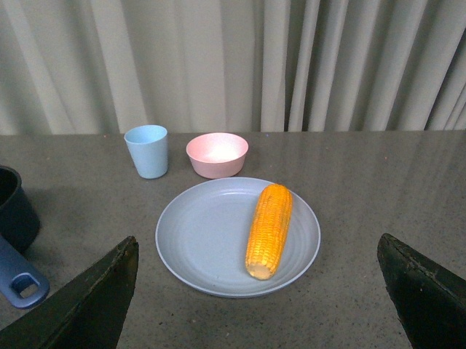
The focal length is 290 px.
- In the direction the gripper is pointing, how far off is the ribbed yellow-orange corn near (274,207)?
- About 9.8 inches.
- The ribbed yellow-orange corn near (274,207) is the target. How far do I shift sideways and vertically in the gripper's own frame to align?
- Right by 1.9 inches, then down by 6.5 inches.
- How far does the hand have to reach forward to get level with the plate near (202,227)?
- About 10.3 inches.
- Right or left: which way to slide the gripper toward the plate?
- Left.
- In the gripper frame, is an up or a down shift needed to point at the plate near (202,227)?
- Down.
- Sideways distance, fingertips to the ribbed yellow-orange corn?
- Right by 1.9 inches.
